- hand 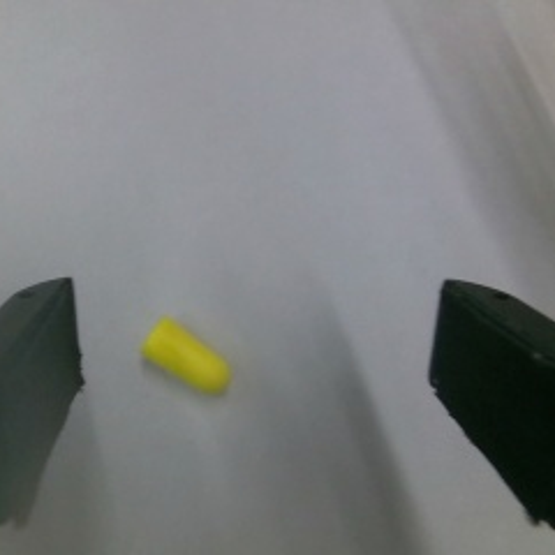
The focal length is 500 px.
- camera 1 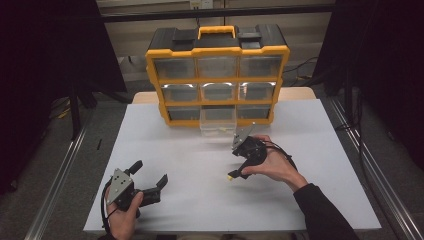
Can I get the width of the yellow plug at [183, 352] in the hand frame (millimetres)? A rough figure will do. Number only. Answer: 12
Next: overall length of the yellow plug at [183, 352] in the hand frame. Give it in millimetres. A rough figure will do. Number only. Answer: 25
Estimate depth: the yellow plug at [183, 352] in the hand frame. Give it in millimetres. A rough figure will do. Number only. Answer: 136
